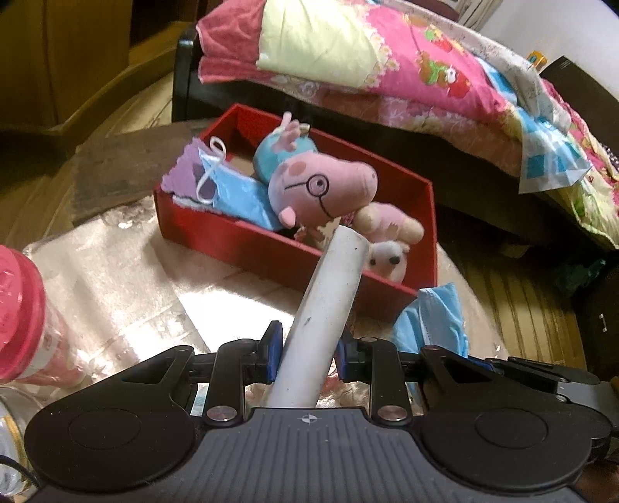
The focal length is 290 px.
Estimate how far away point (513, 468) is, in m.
0.035
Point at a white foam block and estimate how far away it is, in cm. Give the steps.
Pixel: (329, 310)
Opposite edges: (296, 313), (342, 331)
Apparent size = √((342 - 296)² + (331 - 313)²) = 49 px
Actual size ≈ 2.0 cm
Distance = focal length · actual size / apparent size = 290 · 2.0 / 49 = 11.8 cm
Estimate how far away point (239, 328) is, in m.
0.257
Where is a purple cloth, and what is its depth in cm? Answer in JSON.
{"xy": [186, 170], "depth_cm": 23.2}
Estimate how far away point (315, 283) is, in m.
0.121
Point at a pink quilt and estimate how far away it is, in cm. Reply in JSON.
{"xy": [387, 58], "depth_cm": 34.1}
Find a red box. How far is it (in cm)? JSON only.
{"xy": [279, 248], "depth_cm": 24.5}
